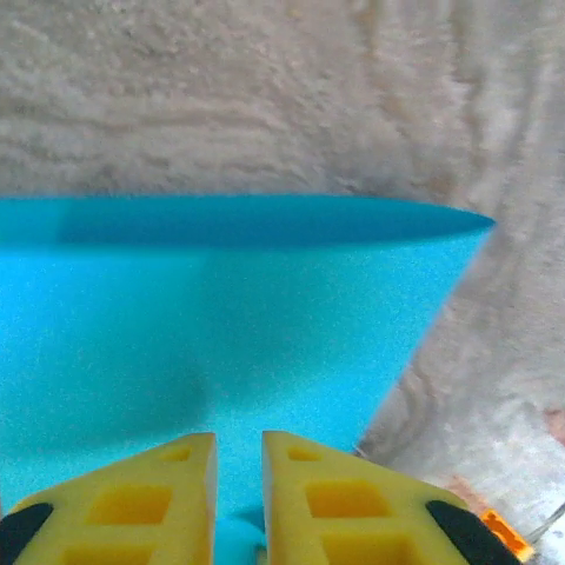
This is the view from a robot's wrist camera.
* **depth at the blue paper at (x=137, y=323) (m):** 0.074
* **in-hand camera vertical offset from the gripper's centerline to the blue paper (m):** up: 0.034
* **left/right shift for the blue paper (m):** left: 0.016
